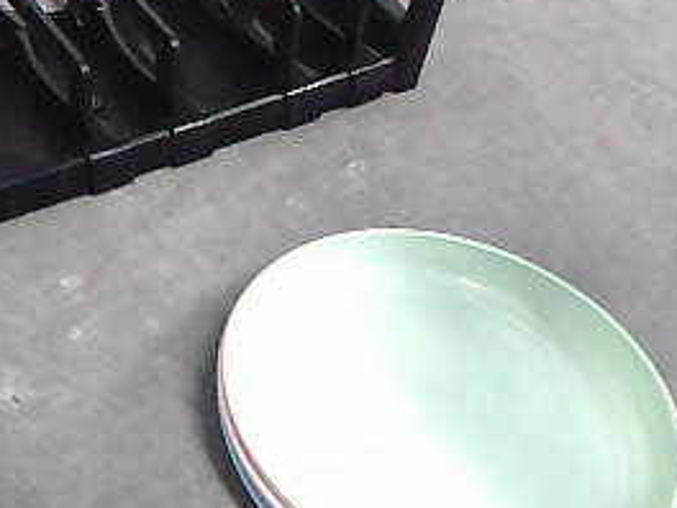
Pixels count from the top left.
Where in the image can you see a rack? (221, 70)
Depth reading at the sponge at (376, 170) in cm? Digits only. No sponge in this image
